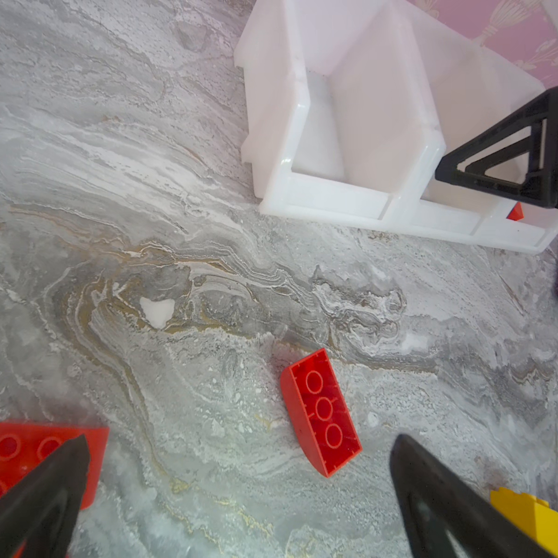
<question>Listing them right to left as the camera sees them, which should I name first, the yellow lego at pixel (526, 510) or the small red square plastic brick at pixel (309, 386)?</question>
<answer>the yellow lego</answer>
<question>If a robot used the small red square plastic brick at pixel (309, 386)'s position as its estimate of where the yellow lego at pixel (526, 510) is, which way would that estimate be off in the image, right or left?</question>
<answer>left</answer>
